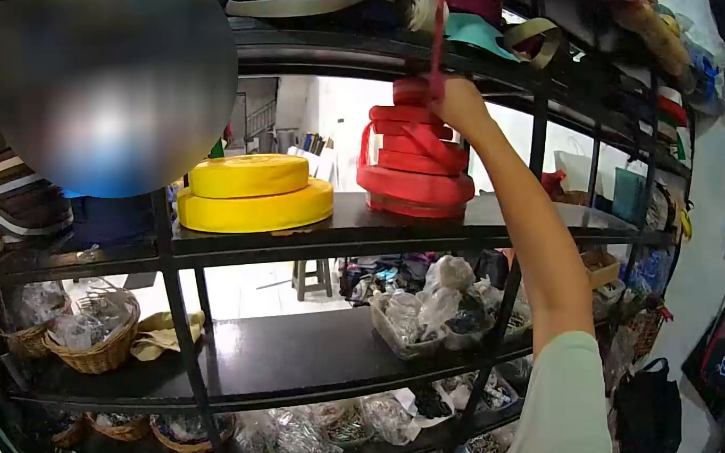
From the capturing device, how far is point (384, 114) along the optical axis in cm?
52.4

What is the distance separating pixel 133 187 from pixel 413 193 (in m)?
0.384

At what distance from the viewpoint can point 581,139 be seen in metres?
1.478

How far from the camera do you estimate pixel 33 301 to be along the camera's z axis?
1.367ft

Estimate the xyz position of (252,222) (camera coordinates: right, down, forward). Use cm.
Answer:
(-13.4, -0.7, 38.9)

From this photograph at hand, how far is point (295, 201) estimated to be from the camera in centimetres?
41.0

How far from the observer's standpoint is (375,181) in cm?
50.5

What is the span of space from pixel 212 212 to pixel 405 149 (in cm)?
30.3

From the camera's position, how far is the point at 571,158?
134.1 centimetres

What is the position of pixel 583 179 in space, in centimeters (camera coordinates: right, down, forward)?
(107.2, -27.0, 132.3)

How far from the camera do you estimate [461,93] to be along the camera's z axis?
414 mm

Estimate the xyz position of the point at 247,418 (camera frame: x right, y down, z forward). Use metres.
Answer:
(-0.234, 0.394, 0.565)

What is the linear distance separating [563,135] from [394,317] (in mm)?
1463

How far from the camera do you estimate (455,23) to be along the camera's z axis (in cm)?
41.0

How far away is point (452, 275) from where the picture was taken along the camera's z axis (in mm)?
626
